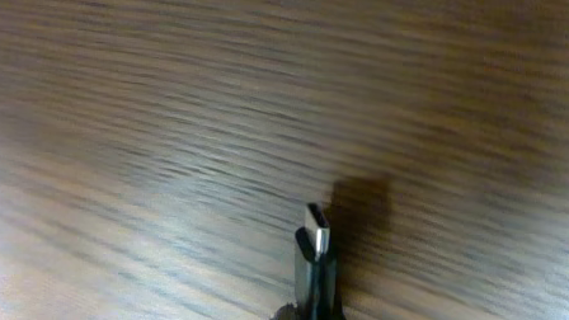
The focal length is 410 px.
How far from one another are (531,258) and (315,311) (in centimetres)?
4.2

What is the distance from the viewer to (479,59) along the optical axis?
59 millimetres

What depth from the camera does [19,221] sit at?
143 mm

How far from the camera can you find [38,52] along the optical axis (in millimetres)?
101

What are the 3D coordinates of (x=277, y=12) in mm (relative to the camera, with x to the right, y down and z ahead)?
(-1, -25, 71)

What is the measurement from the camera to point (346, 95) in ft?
0.234

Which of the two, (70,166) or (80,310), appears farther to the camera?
(80,310)

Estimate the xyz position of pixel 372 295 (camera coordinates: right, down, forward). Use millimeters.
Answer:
(19, 30, 88)

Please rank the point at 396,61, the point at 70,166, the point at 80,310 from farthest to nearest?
the point at 80,310 > the point at 70,166 > the point at 396,61

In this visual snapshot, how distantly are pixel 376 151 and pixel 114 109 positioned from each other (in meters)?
0.062

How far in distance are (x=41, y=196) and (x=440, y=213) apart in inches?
4.58

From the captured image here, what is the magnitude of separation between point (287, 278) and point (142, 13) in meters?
0.065

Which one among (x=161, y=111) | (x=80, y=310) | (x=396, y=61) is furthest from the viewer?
(x=80, y=310)

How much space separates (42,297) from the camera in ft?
0.538

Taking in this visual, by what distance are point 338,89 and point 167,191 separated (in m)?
0.053

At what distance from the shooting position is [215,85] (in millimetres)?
83

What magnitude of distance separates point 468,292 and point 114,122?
86 mm

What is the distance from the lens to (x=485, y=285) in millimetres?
75

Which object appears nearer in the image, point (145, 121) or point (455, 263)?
point (455, 263)

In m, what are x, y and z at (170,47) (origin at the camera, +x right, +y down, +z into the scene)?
(-0.022, -0.022, 0.084)

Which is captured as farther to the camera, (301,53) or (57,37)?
(57,37)

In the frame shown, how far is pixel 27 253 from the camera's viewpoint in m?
0.151

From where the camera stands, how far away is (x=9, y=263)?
6.39 inches
